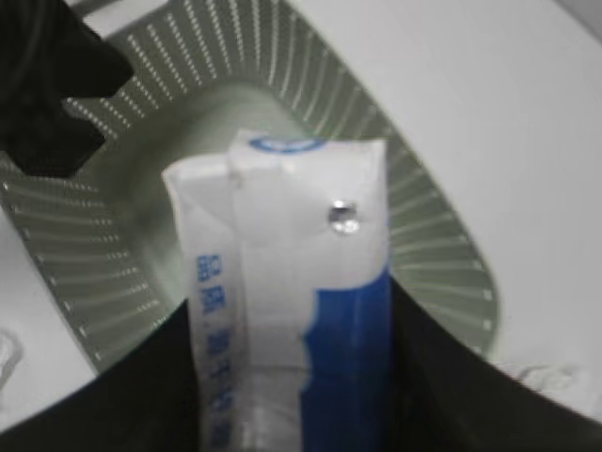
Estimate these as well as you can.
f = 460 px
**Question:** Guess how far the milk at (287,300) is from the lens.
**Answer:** 2.9 inches

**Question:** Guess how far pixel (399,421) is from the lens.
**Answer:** 3.3 inches

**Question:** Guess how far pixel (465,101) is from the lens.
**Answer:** 13.6 inches

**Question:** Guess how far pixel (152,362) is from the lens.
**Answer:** 3.0 inches

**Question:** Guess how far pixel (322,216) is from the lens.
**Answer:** 2.8 inches

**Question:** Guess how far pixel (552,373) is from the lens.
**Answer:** 11.7 inches

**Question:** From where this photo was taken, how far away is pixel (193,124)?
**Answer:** 12.8 inches

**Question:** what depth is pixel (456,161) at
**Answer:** 13.3 inches

